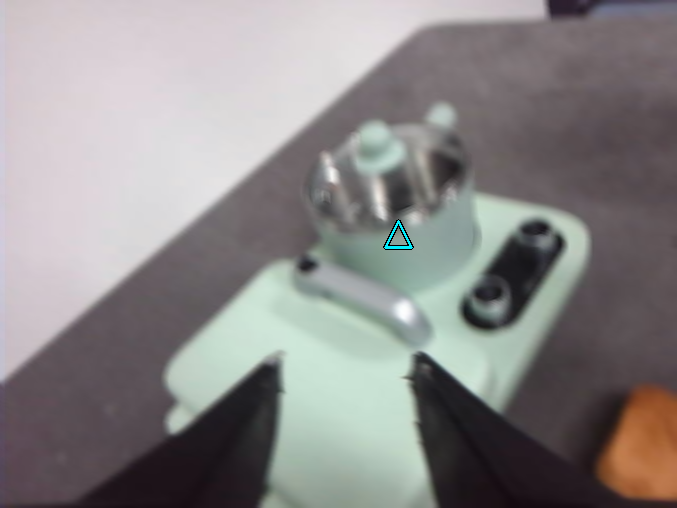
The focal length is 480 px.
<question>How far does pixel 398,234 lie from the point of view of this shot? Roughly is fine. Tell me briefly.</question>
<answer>Around 41 centimetres.</answer>
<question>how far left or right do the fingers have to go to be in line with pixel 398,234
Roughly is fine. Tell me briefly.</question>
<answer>Something like 4 centimetres to the right.</answer>
